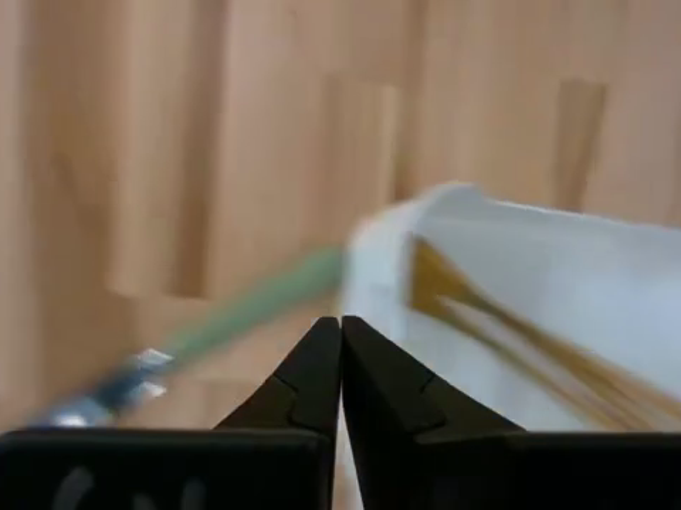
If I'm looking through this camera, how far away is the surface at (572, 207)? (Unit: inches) 10.5 inches.
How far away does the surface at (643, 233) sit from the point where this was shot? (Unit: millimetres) 280 millimetres.
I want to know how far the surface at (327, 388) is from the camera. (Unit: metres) 0.069 metres.
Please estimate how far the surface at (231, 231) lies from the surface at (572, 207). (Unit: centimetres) 18.7 centimetres.
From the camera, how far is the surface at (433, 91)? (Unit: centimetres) 23.8 centimetres.
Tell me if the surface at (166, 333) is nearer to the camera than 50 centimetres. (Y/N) Y.
